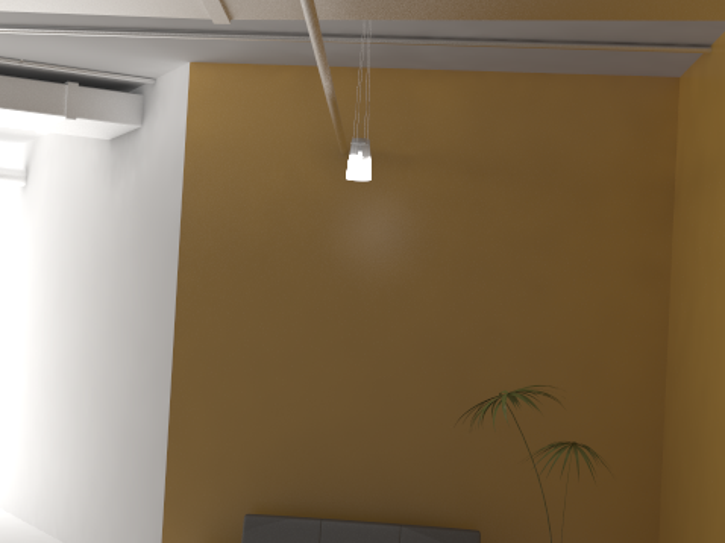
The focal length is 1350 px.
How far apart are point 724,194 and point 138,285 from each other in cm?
524

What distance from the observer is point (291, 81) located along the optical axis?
37.3ft

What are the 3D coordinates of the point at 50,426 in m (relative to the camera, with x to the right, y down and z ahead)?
(-3.39, 1.69, 14.36)

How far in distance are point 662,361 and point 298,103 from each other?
3.65m

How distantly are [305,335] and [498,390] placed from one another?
164cm

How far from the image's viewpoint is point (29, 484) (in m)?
15.0

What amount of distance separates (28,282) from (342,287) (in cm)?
586

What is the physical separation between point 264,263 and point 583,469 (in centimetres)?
310

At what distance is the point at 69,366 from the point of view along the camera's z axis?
13.9 meters

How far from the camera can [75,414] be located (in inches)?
535

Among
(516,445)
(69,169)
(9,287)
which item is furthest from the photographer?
(9,287)

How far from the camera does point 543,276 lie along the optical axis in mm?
11201

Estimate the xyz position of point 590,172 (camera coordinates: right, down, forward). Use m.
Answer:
(1.85, -0.81, 11.25)

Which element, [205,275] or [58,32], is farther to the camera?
[205,275]

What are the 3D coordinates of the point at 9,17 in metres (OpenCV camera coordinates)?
(-2.68, -1.93, 10.07)

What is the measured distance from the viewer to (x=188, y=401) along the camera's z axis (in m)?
11.2

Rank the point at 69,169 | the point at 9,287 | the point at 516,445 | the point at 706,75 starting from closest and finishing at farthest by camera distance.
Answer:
the point at 706,75 < the point at 516,445 < the point at 69,169 < the point at 9,287

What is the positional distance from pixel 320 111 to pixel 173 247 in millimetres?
1697

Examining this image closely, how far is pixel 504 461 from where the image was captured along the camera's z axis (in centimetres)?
1110

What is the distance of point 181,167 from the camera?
11385 millimetres

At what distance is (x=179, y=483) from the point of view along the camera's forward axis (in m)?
11.1

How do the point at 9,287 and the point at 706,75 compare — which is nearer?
the point at 706,75
